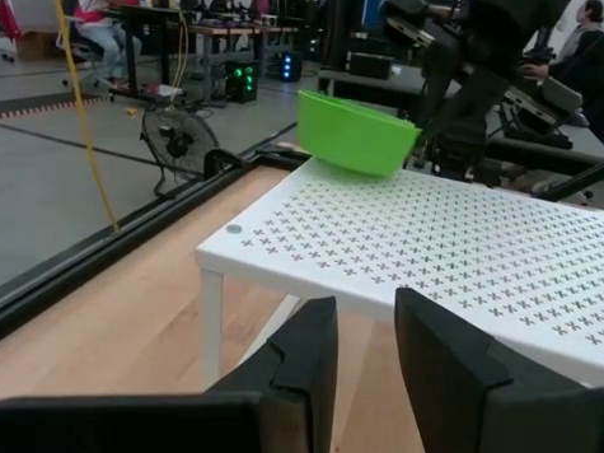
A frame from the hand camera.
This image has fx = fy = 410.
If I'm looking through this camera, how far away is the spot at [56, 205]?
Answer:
Depth: 220.5cm.
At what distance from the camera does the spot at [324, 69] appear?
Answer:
That's 128.8cm.
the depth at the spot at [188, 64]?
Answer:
Depth: 369.1cm.
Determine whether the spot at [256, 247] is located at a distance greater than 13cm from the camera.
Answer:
yes
